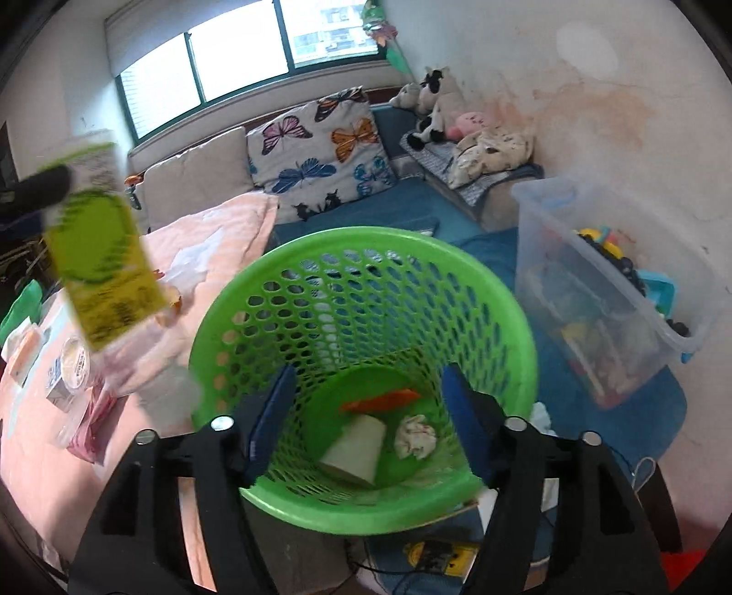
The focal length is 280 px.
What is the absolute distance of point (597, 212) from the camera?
492 millimetres

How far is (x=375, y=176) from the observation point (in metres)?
1.121

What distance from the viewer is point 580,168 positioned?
1.759 ft

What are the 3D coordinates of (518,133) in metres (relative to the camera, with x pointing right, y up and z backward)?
(0.482, 0.517, -0.700)

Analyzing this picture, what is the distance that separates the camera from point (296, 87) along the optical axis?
145.0cm

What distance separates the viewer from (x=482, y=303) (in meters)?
0.239

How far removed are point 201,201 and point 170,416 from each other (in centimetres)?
112.1

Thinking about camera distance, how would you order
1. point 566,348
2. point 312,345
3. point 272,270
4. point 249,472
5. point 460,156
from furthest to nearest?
point 460,156 → point 566,348 → point 312,345 → point 272,270 → point 249,472

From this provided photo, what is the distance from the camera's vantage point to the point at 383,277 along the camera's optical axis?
0.316 m

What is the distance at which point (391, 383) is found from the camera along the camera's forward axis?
0.412 m

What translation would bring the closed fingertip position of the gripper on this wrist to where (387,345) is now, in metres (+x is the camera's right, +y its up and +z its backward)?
(0.027, -0.033, -0.262)

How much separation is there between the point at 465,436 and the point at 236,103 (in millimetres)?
2102

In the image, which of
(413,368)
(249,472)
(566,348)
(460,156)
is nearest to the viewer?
(249,472)

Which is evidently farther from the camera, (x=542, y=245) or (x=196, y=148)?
(x=196, y=148)

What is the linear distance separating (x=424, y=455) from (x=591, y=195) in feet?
2.201

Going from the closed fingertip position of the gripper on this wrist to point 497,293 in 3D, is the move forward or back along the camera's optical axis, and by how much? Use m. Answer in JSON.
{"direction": "forward", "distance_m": 0.088}

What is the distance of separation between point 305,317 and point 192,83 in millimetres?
2217

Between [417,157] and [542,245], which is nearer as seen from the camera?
[542,245]

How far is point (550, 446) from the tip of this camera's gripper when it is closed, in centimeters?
8.6

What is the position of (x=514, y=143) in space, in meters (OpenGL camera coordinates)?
(0.453, 0.470, -0.691)

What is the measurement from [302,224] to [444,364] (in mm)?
890

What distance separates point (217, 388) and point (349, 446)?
0.613ft

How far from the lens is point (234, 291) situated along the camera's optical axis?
24.5 cm

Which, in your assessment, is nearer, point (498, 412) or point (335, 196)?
point (498, 412)

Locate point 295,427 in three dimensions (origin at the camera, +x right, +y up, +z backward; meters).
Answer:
(-0.096, -0.175, -0.339)

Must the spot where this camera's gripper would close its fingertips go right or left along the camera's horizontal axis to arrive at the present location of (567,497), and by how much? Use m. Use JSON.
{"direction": "right", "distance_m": 0.055}

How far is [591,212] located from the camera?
0.496m
